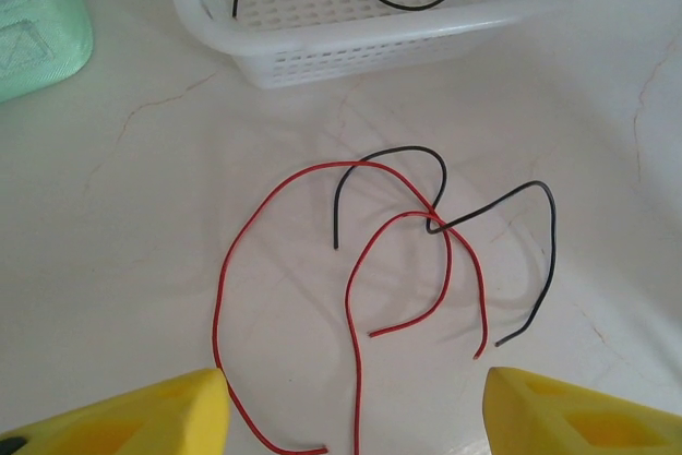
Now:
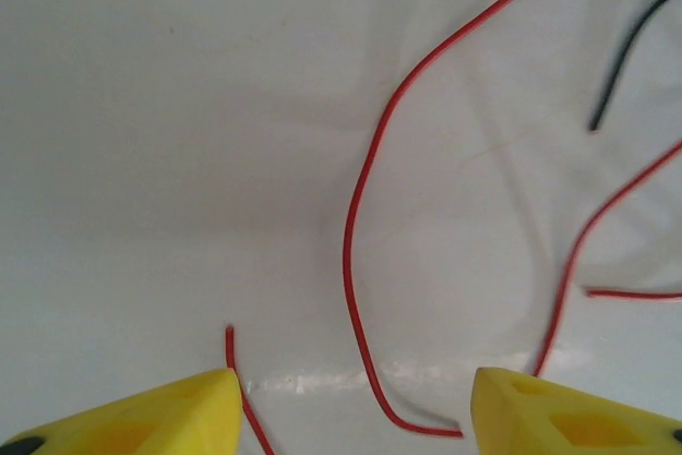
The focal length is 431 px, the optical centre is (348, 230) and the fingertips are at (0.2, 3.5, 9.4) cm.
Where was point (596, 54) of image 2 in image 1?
[323, 212]
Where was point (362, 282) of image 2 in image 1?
[232, 371]
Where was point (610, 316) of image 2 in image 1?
[390, 344]
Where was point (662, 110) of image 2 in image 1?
[368, 227]
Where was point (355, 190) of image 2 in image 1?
[214, 318]
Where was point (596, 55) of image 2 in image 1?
[323, 212]
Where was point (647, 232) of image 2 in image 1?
[388, 290]
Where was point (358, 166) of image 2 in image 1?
[213, 306]
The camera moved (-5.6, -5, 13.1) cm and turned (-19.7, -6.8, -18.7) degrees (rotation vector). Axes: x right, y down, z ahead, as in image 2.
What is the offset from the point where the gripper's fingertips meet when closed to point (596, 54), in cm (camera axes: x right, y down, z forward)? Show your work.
In image 1: (323, 212)
Lens distortion: small
Without the rotation = (323, 212) rotated by (19.7, 6.8, 18.7) degrees = (407, 58)
Parallax in x = 407 - 596 = -189 px
Pixels from centre = 407 - 348 = 59 px
Depth = (focal length · move right - pixels from centre · move ahead) / parallax = (431 · (-5.6) - 59 · 13.1) / (-189) = (-2413.6 - 772.9) / (-189) = -3186.5 / (-189) = 16.9 cm
Right of the camera ≈ 9.9 cm
Down from the camera ≈ -7.0 cm
From the fingertips = (right, down, depth) - fingertips = (9.9, -7.0, 16.9) - (0.2, 3.5, 9.4) = (9.7, -10.5, 7.5) cm
Between the fingers? no
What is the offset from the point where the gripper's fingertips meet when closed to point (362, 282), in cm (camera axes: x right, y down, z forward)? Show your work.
In image 1: (232, 371)
Lens distortion: small
Without the rotation = (232, 371) rotated by (19.7, 6.8, 18.7) degrees = (275, 186)
Parallax in y = 186 - 282 = -96 px
Pixels from centre = 186 - 230 = -44 px
Depth = (focal length · move down - pixels from centre · move ahead) / parallax = (431 · (-5) - (-44) · 13.1) / (-96) = (-2155 - (-576.4)) / (-96) = -1578.6 / (-96) = 16.4 cm
Right of the camera = (x - centre x) · depth / focal length = (362 - 348) · 16.4 / 431 = 0.5 cm
Down from the camera = (y - centre y) · depth / focal length = (282 - 230) · 16.4 / 431 = 2.0 cm
From the fingertips = (right, down, depth) - fingertips = (0.5, 2.0, 16.4) - (0.2, 3.5, 9.4) = (0.3, -1.5, 7.0) cm
Between the fingers? no
